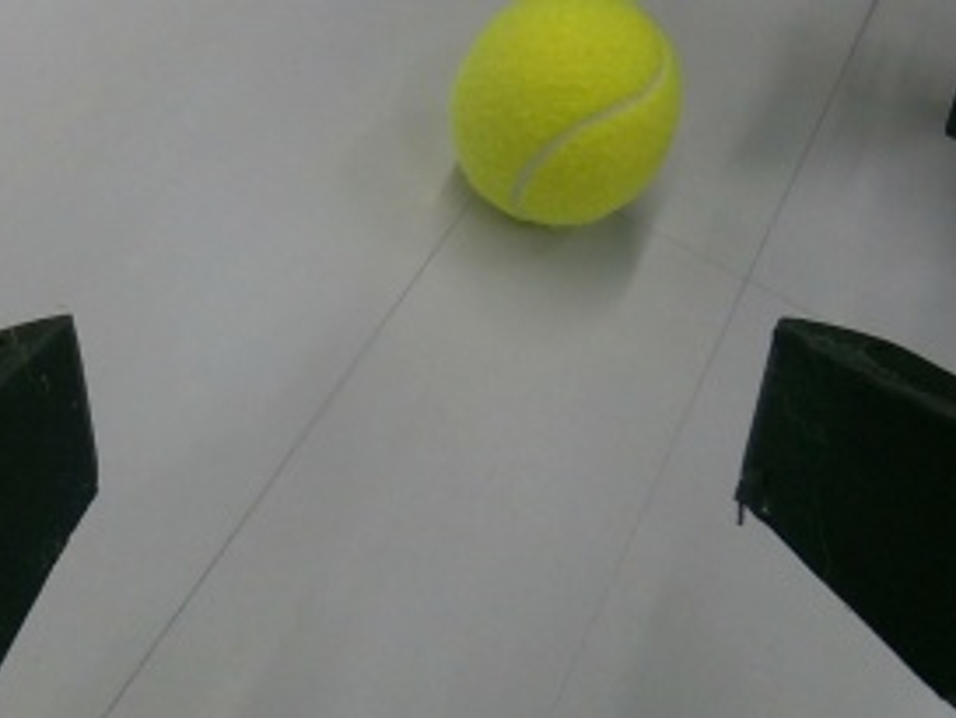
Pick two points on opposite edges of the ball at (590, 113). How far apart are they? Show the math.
Actual size ≈ 6.3 cm
Opposite edges: (449, 113), (677, 113)
Size in the image = 677 - 449 = 228 px
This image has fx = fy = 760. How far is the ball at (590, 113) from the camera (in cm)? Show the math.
Depth = focal length * actual size / size in the image = 760 * 6.3 / 228 = 21.0 cm
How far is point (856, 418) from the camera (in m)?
0.078
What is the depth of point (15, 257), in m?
0.225
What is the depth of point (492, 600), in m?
0.197
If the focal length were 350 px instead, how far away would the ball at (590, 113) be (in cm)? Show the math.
Depth = focal length * actual size / size in the image = 350 * 6.3 / 228 = 9.7 cm
